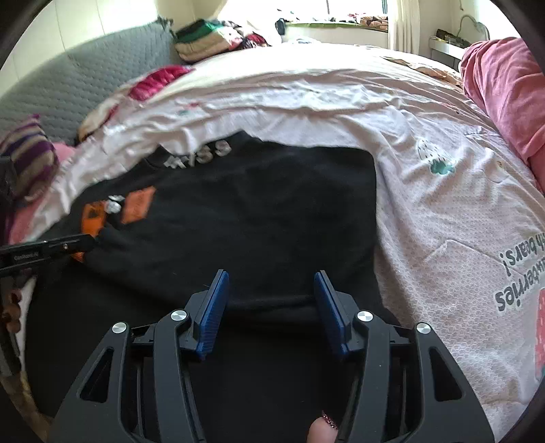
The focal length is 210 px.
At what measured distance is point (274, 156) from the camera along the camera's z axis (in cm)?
20.4

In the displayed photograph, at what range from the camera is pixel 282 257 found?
137mm

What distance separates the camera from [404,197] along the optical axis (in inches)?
5.95

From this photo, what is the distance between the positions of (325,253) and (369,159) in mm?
106

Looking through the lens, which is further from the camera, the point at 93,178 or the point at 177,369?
the point at 93,178

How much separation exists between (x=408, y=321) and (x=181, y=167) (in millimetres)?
272

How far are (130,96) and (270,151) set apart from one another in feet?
2.901

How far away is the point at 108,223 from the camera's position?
0.195 meters

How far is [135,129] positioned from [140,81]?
0.604 metres

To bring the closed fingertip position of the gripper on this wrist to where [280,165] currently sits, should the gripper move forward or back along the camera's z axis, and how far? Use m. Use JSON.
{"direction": "forward", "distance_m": 0.050}

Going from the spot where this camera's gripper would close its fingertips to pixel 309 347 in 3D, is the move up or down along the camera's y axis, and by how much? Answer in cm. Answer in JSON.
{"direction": "down", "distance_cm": 3.1}

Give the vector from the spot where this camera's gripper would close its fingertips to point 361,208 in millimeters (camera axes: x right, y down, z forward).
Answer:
(63, -47, 9)

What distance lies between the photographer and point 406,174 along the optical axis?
0.168 m

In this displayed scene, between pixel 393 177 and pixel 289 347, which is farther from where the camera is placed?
pixel 393 177

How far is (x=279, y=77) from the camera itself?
41.7cm

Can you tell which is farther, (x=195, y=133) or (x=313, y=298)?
(x=195, y=133)

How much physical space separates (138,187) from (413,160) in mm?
330

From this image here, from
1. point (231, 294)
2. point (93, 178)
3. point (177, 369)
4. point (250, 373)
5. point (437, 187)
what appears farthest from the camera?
point (93, 178)

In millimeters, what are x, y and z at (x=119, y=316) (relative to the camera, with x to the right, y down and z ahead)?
(-121, 74, 122)

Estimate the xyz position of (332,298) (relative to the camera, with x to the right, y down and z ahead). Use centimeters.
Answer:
(2.8, 3.5, 8.9)

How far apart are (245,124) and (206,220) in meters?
0.194

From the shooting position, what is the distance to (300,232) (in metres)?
0.143

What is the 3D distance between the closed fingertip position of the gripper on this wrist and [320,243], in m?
0.039

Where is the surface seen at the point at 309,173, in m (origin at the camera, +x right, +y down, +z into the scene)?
(0.031, -0.040, 0.162)

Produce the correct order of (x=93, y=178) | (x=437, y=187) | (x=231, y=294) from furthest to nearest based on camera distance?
(x=93, y=178)
(x=437, y=187)
(x=231, y=294)

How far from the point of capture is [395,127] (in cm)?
22.0

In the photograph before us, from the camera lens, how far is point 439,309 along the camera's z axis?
0.296ft
